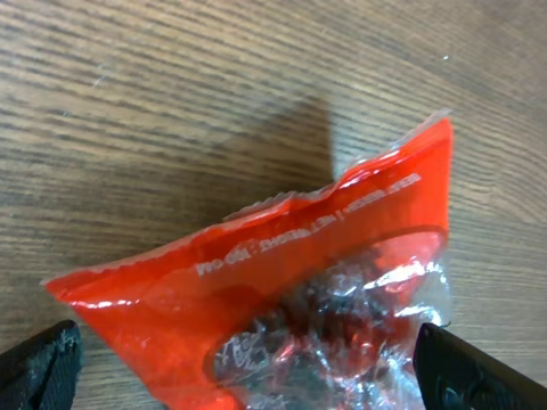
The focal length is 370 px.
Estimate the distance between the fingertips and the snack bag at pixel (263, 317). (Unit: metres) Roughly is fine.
0.01 m
